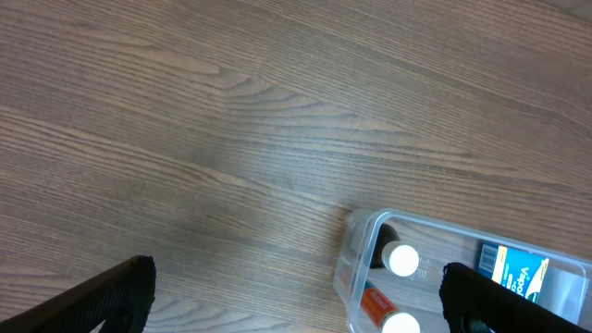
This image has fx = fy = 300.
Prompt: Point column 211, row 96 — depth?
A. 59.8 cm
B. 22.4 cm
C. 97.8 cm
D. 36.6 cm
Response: D.

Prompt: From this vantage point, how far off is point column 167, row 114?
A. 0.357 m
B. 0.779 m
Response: A.

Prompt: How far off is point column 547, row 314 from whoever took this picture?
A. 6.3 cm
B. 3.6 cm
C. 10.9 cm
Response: A.

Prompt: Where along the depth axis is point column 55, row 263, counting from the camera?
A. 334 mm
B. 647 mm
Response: A.

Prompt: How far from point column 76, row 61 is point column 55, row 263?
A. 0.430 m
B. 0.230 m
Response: B.

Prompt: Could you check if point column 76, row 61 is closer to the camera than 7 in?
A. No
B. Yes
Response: A.

